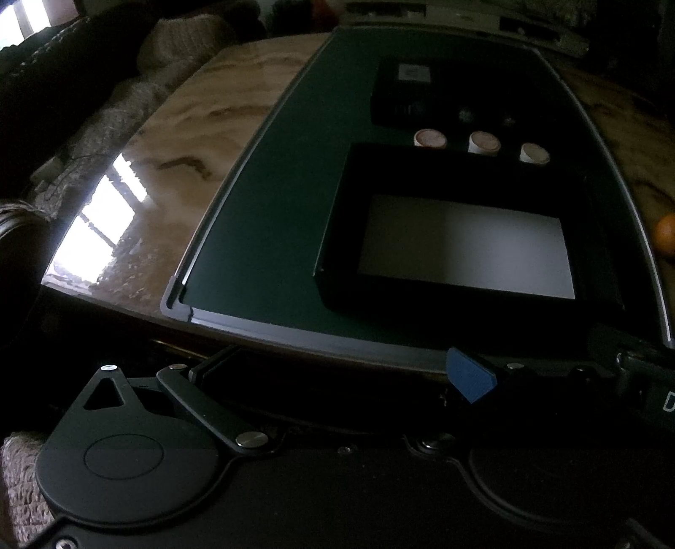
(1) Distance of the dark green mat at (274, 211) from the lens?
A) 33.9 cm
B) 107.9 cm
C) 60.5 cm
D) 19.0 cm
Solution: A) 33.9 cm
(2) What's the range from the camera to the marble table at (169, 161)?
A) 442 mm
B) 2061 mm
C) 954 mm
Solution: A) 442 mm
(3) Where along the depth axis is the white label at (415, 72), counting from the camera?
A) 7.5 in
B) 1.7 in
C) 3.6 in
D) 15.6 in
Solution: D) 15.6 in
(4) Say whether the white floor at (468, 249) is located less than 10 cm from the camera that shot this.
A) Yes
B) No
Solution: B) No
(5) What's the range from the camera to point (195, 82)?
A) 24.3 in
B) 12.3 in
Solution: A) 24.3 in
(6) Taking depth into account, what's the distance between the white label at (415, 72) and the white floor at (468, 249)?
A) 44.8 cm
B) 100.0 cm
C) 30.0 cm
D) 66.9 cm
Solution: C) 30.0 cm
